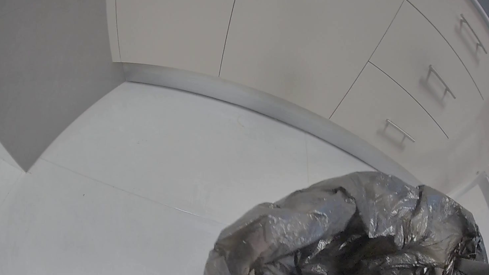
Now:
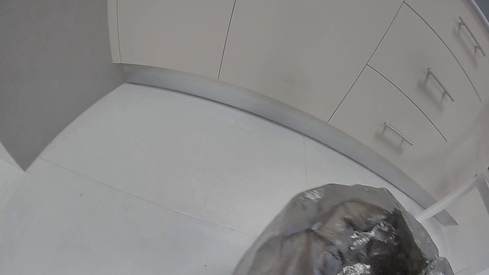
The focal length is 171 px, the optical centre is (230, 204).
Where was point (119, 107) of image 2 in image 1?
[120, 106]
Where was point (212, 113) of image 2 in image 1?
[213, 111]
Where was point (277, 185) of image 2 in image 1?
[278, 183]
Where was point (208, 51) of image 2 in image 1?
[209, 49]
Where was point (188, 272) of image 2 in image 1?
[190, 269]
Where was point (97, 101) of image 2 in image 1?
[98, 100]
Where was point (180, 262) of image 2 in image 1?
[182, 260]
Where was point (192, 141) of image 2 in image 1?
[194, 139]
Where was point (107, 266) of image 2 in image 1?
[110, 264]
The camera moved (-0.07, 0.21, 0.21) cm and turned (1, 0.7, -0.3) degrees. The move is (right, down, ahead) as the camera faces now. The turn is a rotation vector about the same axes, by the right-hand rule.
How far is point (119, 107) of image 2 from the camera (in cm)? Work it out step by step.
Match in image 1: (120, 106)
Lens distortion: too large to triangulate
Estimated depth ≈ 47.1 cm
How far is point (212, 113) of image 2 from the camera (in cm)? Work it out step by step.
Match in image 1: (213, 111)
Lens distortion: too large to triangulate
Estimated depth ≈ 54.5 cm
